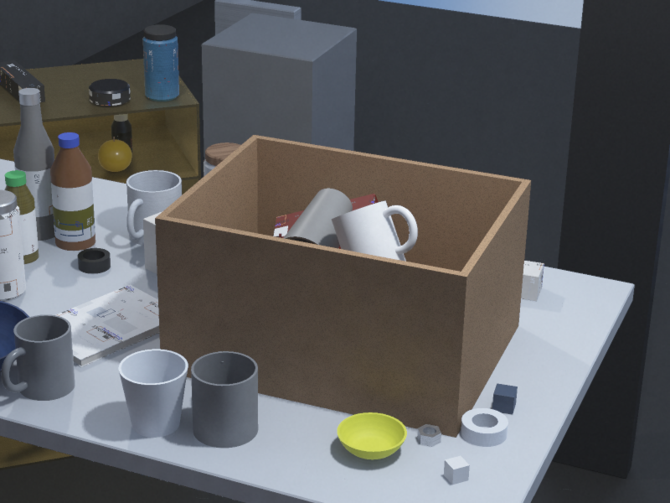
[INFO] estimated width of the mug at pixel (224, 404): 0.08 metres
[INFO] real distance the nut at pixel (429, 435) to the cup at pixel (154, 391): 0.33 metres
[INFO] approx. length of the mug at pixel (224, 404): 0.12 metres
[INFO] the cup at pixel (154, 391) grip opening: 0.07 metres
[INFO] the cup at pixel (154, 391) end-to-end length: 0.11 metres
